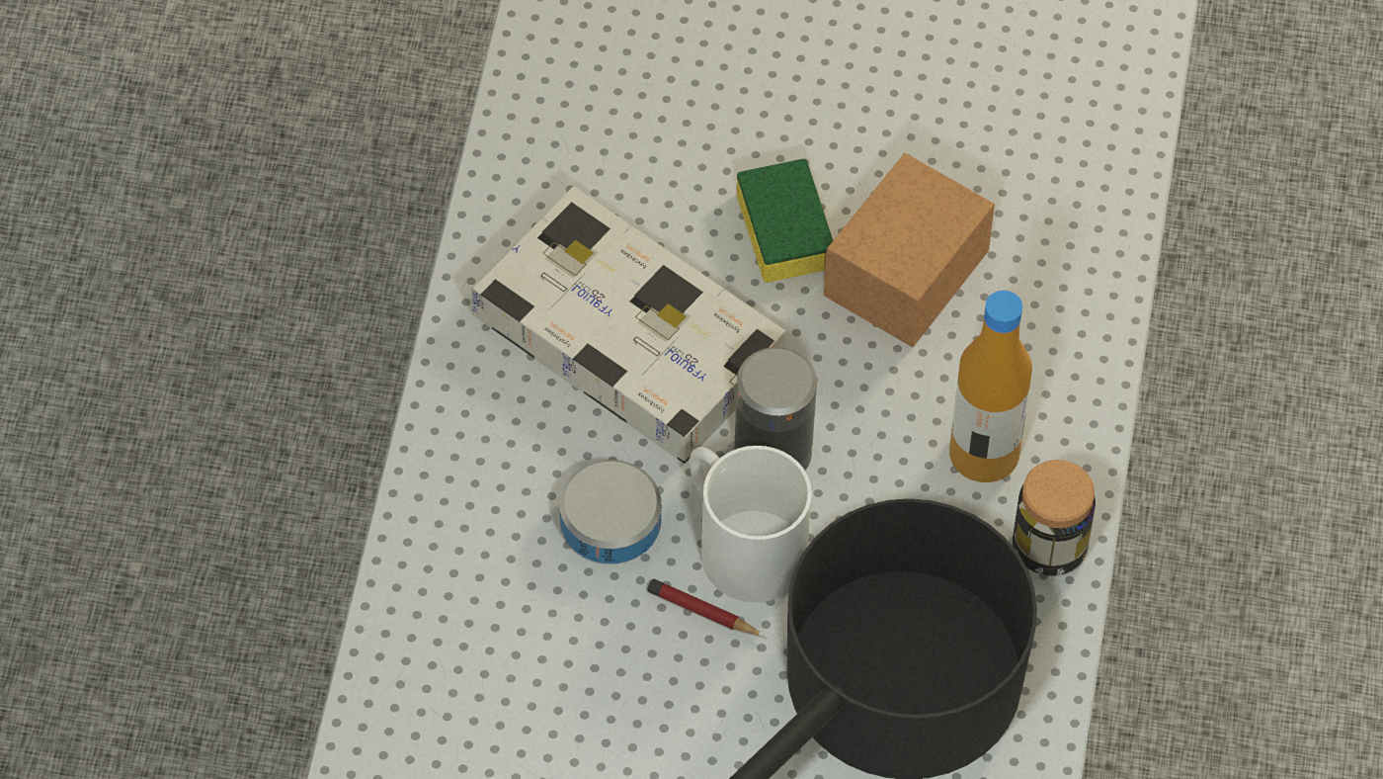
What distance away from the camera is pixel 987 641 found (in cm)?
374.1

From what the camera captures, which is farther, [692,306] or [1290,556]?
[1290,556]

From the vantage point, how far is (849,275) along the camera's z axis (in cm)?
386.6

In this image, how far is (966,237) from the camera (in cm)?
386.2

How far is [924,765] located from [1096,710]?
2.967ft

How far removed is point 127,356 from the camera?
15.539 ft

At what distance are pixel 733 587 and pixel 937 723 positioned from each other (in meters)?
0.25

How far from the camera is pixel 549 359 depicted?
12.670 feet

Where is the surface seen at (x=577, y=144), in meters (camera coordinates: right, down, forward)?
(-0.101, -0.216, 3.998)

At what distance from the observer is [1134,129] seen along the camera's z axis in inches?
158.04

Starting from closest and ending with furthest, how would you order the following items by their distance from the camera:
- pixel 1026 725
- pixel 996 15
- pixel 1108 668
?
pixel 1026 725 < pixel 996 15 < pixel 1108 668

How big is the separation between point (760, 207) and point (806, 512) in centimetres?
35.4

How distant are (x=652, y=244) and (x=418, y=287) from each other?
3.051ft

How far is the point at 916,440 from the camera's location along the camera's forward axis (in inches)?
151.39

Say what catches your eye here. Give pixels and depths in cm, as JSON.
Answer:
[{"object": "marker", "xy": [700, 607], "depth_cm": 374.6}, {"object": "jar", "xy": [1054, 517], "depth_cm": 369.9}]

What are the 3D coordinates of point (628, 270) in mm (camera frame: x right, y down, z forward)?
(-54, -102, 3878)

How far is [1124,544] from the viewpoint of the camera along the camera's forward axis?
15.206ft
